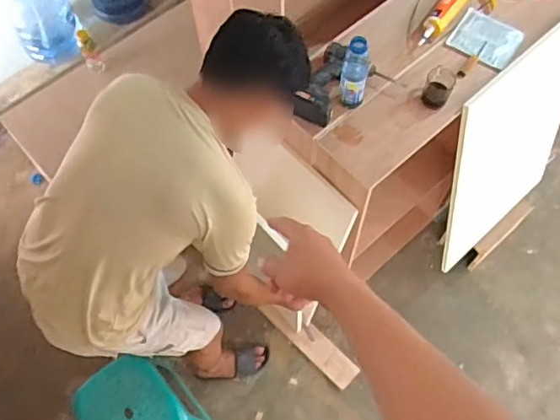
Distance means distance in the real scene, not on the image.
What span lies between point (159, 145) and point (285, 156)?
67.3 cm

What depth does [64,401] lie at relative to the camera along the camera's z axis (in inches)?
92.86

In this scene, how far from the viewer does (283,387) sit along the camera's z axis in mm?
2424

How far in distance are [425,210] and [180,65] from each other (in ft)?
4.283

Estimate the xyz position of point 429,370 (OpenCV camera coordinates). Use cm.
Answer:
(10.7, 11.5, 40.4)

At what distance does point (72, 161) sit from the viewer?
1229 mm

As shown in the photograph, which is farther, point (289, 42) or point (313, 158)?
point (313, 158)

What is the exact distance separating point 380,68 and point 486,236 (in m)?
1.171

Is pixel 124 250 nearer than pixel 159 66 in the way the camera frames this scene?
Yes

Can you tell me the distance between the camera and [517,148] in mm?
2311

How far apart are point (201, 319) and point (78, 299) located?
0.499 m

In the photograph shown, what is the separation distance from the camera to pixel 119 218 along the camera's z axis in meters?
1.174

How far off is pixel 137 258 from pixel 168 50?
1.675 m

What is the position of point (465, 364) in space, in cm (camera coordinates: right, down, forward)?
(86.6, 72.1, 262.4)

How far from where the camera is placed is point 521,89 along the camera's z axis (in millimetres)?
2114

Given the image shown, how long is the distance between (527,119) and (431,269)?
821mm

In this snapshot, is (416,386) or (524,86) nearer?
(416,386)

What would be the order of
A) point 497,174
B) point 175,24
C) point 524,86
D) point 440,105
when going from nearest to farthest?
point 440,105 → point 524,86 → point 497,174 → point 175,24

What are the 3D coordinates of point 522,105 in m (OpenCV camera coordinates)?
(0.933, -0.401, 2.159)

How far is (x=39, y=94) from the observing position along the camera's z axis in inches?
106.39

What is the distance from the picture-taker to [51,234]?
1.257 m

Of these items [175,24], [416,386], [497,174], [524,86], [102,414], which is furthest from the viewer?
[175,24]

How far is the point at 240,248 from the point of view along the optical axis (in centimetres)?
128.9
